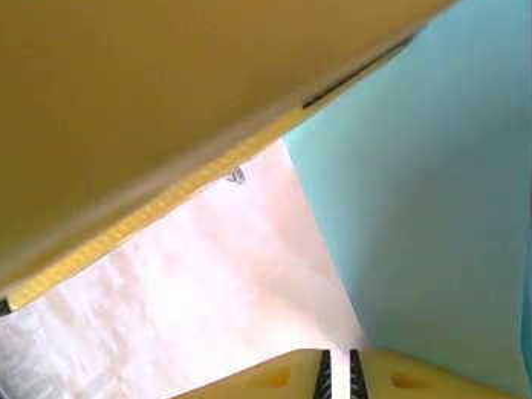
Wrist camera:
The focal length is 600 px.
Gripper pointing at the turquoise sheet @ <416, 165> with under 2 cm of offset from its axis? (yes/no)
no
